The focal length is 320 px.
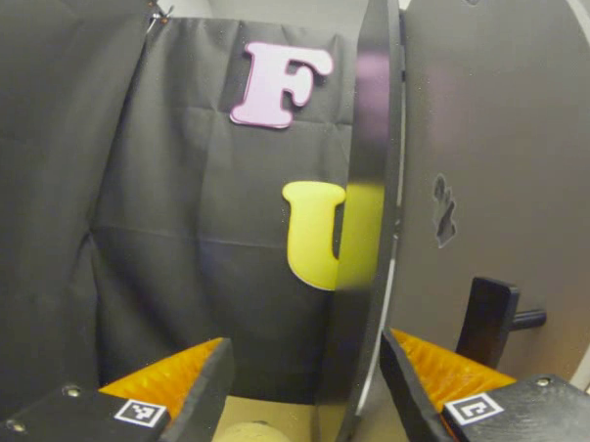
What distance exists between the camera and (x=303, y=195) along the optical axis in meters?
0.836

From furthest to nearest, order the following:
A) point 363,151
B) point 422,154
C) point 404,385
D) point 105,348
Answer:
point 105,348 → point 363,151 → point 422,154 → point 404,385

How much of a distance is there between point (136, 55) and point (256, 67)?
42.8 centimetres

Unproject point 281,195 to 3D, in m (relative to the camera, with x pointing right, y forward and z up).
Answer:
(-0.038, 0.855, 0.080)

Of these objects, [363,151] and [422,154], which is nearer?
[422,154]

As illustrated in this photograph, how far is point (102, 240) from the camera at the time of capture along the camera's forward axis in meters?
0.733

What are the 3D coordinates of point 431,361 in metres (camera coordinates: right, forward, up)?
(0.056, 0.110, -0.068)

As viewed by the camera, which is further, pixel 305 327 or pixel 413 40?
pixel 305 327

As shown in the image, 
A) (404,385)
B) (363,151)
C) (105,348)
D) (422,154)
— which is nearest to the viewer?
(404,385)

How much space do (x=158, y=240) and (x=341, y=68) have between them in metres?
0.851

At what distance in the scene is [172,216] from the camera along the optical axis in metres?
0.790

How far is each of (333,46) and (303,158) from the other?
52.2 cm

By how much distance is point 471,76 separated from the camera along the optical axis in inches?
8.00

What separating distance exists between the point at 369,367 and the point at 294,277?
19.72 inches

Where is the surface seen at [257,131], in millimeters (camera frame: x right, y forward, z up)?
(-110, 874, 295)

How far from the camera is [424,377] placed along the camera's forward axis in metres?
0.099

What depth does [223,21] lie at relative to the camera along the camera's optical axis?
2.955ft

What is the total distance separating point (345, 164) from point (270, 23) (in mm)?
676

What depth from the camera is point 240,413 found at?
30.67 inches

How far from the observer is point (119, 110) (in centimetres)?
78.4

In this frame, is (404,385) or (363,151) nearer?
(404,385)

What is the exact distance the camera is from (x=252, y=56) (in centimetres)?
89.9

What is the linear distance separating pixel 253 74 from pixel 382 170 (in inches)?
29.30
